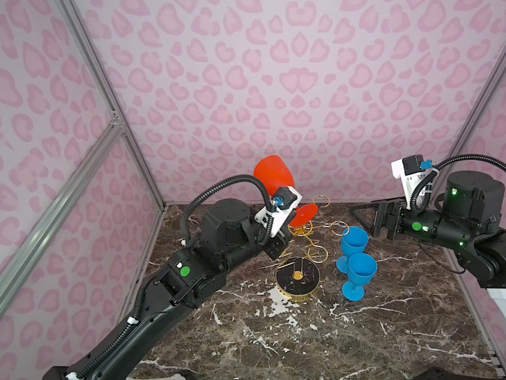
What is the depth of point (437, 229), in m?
0.462
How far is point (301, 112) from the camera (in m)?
0.968
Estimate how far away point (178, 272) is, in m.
0.421
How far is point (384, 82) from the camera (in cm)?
89.1
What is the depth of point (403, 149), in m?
1.071
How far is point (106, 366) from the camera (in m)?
0.381
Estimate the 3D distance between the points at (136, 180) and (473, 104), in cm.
123.0
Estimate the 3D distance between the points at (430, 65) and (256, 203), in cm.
77.9
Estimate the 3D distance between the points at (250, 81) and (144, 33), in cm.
31.6
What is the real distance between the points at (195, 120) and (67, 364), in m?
0.814
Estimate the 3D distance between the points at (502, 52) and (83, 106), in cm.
121.5
